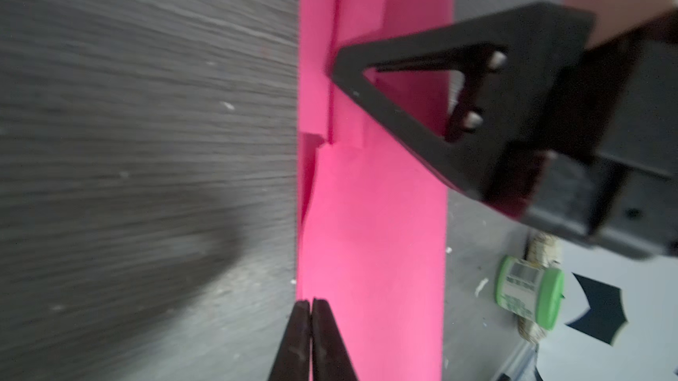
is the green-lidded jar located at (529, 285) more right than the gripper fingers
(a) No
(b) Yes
b

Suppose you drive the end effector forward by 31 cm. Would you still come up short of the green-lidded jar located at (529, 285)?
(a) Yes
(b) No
b

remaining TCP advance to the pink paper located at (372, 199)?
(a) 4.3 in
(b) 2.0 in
b

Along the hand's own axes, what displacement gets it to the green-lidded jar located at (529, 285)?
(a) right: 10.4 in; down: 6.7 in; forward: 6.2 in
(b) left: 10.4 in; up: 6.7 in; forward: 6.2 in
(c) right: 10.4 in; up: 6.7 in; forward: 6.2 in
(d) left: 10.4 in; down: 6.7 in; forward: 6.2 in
a

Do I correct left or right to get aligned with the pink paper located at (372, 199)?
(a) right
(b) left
a

